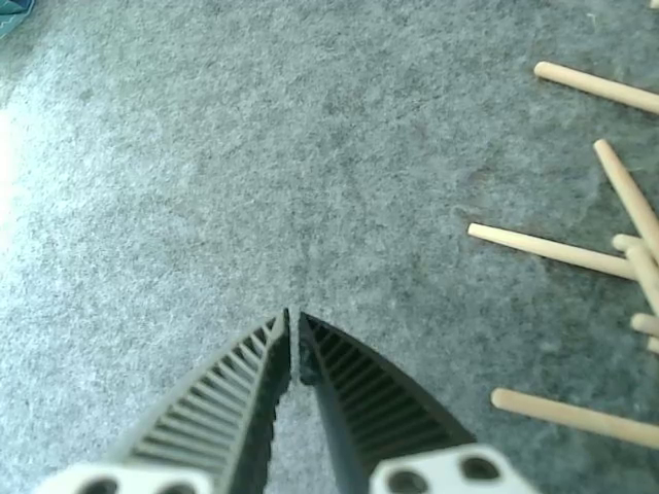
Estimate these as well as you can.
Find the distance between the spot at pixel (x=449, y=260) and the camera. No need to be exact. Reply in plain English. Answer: The distance from the camera to the spot at pixel (x=449, y=260) is 7 in.
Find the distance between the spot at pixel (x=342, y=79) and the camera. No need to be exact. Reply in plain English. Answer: The distance from the camera to the spot at pixel (x=342, y=79) is 8 in.
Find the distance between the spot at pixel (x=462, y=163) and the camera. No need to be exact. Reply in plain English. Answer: The distance from the camera to the spot at pixel (x=462, y=163) is 7 in.
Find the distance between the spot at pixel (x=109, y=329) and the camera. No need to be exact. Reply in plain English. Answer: The distance from the camera to the spot at pixel (x=109, y=329) is 9 in.
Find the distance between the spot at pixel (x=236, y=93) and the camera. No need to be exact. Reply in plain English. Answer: The distance from the camera to the spot at pixel (x=236, y=93) is 9 in.
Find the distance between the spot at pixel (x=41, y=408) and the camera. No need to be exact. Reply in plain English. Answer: The distance from the camera to the spot at pixel (x=41, y=408) is 9 in.
